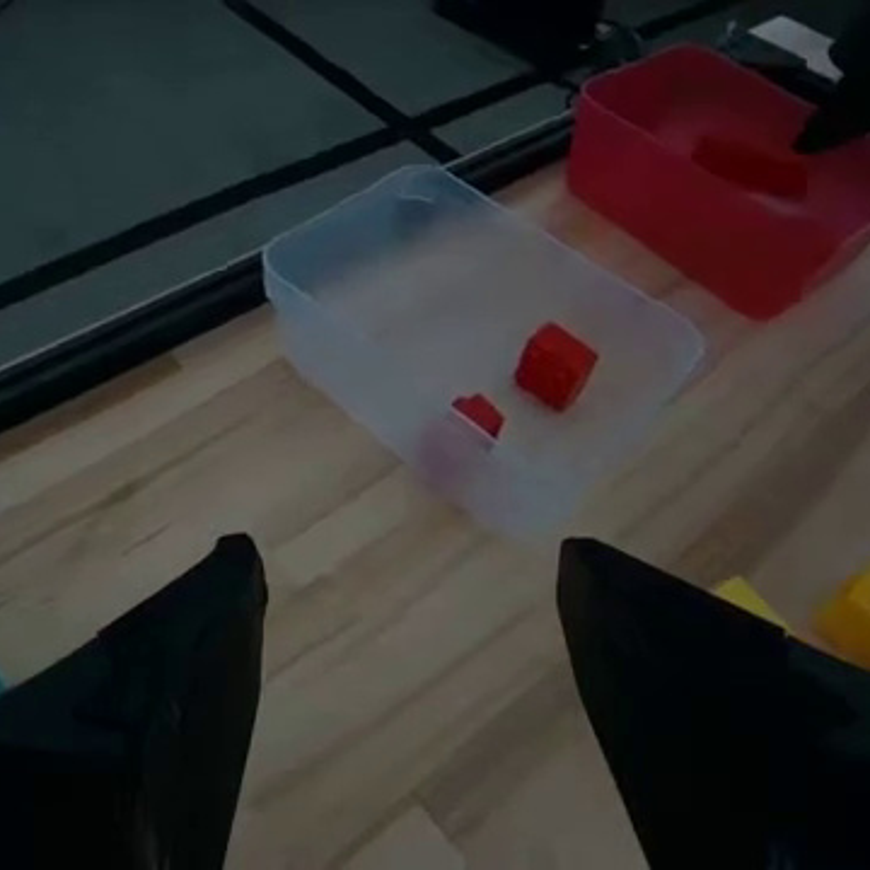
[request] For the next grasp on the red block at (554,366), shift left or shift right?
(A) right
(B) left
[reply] A
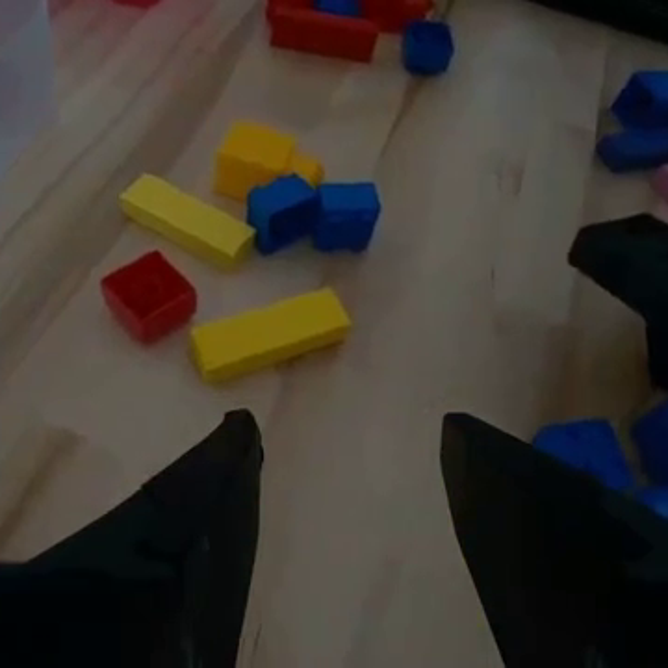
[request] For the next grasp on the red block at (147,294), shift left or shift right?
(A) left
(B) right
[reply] A
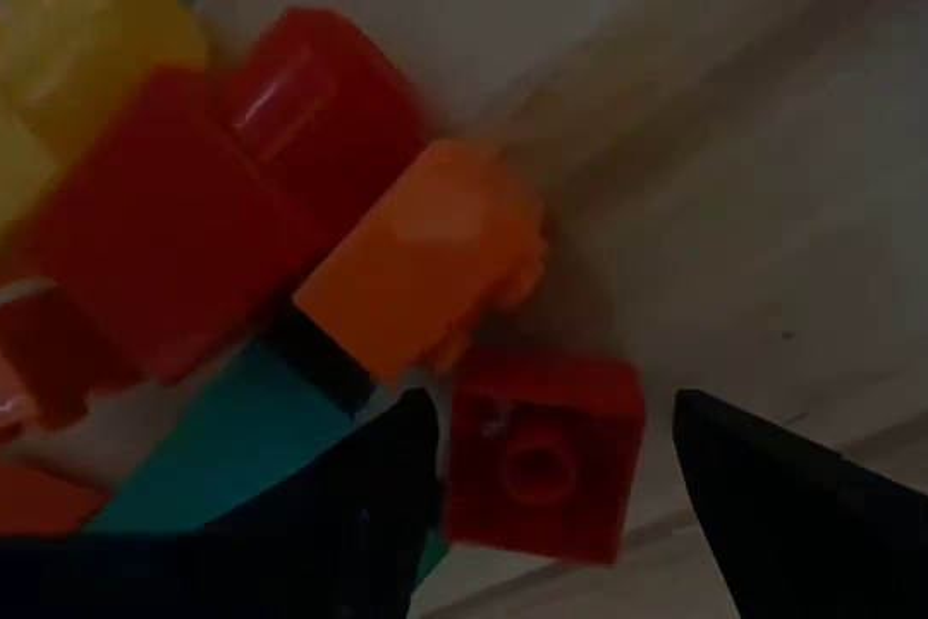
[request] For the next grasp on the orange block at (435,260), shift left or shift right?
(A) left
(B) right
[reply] A
